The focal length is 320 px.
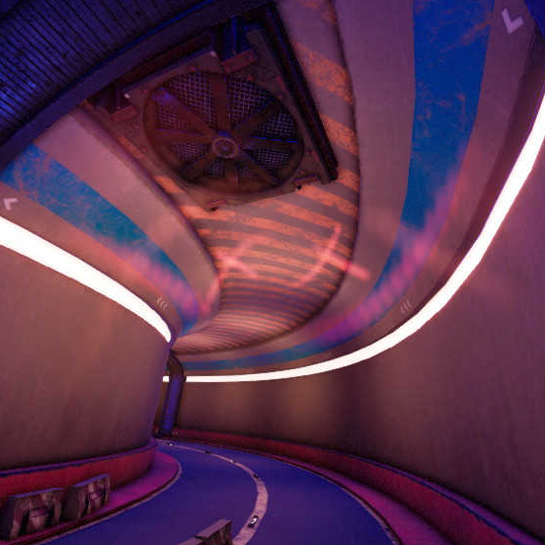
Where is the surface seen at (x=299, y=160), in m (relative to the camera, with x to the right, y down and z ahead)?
(0.95, -3.86, 10.69)

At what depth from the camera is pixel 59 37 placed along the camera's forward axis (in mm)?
7734

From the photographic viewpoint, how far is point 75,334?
12714 mm

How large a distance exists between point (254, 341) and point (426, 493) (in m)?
27.0

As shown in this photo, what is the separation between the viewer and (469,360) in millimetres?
10022

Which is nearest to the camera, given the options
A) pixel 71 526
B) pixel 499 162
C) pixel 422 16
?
pixel 422 16

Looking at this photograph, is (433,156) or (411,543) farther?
(411,543)

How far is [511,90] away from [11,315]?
14.3 m

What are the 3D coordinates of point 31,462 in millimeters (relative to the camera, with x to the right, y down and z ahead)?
(-8020, 6305, 10973)

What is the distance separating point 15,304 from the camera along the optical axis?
10613 millimetres

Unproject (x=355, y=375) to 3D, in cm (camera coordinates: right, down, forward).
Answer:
(649, 792, 2447)

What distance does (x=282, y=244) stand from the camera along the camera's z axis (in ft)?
57.7

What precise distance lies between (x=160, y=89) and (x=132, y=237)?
721 cm

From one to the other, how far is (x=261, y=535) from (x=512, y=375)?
8.93 metres

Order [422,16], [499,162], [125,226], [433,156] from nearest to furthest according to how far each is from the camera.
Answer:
[422,16], [499,162], [433,156], [125,226]

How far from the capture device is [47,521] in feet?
31.2

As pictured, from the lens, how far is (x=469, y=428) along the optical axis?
1024 cm

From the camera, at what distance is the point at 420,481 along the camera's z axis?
43.8 feet

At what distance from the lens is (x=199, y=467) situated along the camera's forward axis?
2282 cm

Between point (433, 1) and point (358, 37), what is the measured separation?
1.63 m

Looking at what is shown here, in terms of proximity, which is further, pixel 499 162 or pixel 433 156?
pixel 433 156

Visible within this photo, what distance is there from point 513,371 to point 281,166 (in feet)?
30.0

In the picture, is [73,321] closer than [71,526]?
No
